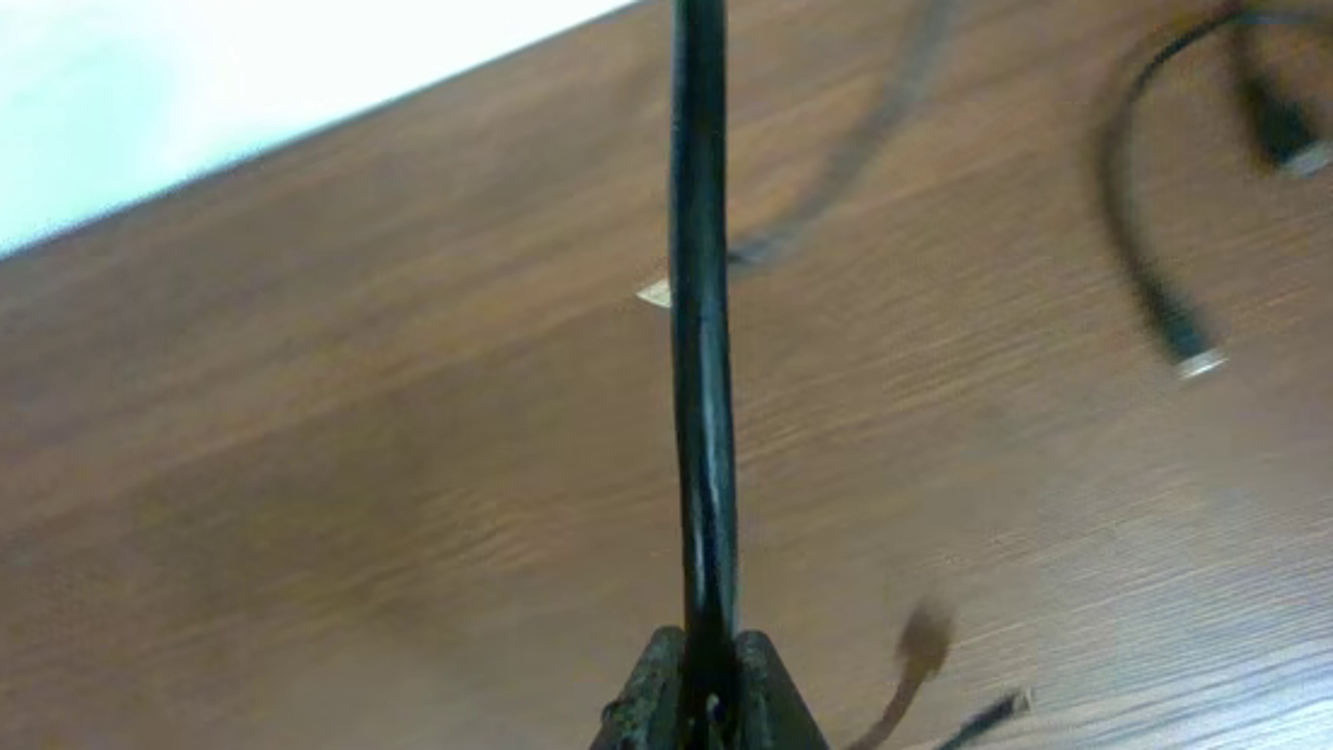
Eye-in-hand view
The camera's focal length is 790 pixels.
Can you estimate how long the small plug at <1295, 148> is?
54 millimeters.
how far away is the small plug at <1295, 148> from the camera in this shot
353 millimeters.
